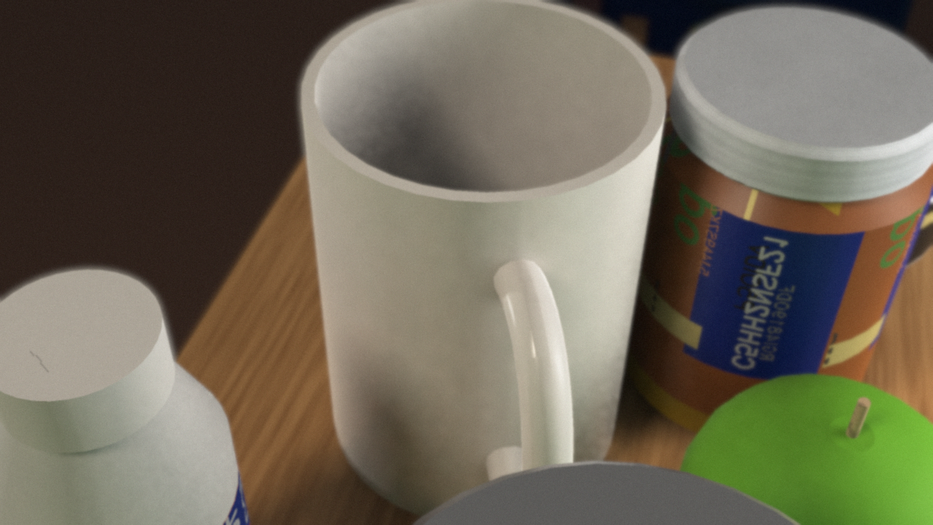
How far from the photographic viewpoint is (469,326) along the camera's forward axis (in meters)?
0.23

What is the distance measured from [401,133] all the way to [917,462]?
0.14 m

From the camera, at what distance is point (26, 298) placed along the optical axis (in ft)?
0.62

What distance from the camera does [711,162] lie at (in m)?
0.25

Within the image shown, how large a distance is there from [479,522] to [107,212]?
7.064 ft

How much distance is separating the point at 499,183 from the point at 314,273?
0.08 metres

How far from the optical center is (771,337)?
0.27m

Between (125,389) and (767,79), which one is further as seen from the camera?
(767,79)

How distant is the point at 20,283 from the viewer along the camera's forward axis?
2.03 metres

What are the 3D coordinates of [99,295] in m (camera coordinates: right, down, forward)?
(-0.063, 0.006, 0.191)

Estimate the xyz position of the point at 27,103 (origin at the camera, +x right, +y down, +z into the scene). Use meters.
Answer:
(-0.959, -0.346, 2.441)

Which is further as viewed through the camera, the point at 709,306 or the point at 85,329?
the point at 709,306

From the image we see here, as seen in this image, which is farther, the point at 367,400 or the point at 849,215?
the point at 367,400

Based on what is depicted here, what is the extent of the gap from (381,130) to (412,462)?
83 mm

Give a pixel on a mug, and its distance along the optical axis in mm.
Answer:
[477,250], 220 mm

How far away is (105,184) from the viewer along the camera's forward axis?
2240 mm

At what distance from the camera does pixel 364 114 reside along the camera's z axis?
0.27 meters

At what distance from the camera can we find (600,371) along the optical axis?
0.26 metres
